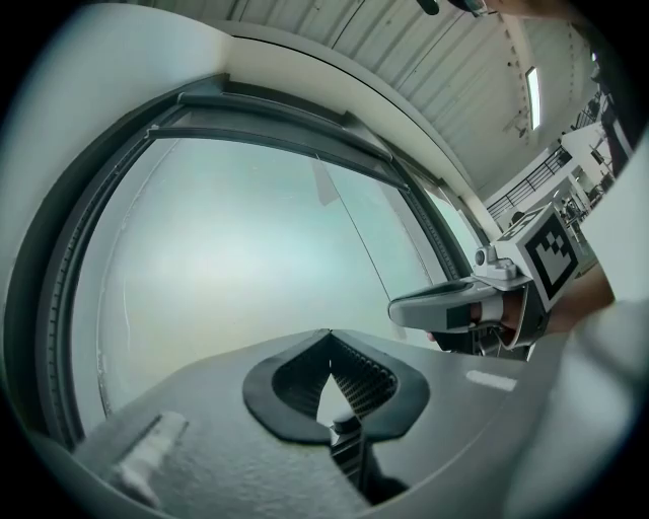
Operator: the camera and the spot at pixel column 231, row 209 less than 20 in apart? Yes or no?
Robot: yes
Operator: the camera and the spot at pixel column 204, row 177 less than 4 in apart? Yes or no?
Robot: no
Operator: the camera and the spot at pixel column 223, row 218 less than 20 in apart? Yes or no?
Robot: yes
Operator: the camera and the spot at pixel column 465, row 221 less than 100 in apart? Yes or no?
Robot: yes
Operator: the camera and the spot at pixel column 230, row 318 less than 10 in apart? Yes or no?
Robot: yes
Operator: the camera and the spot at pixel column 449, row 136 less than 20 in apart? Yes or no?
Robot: no
